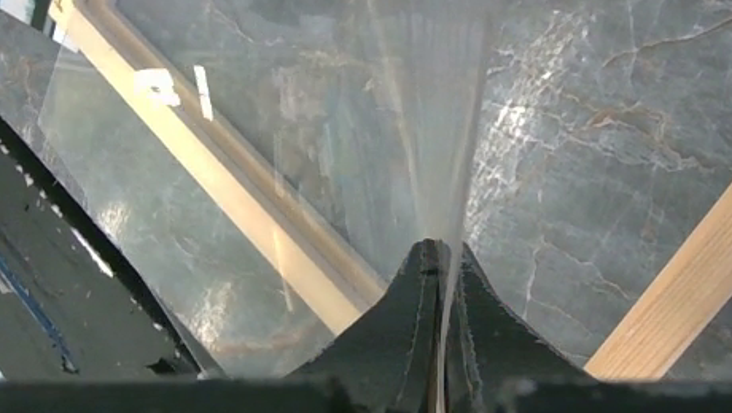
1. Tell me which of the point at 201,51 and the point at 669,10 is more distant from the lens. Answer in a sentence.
The point at 201,51 is deeper.
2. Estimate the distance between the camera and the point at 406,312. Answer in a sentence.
It's roughly 10.2 cm from the lens.
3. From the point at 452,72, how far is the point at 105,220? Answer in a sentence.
They're about 22.2 cm apart.
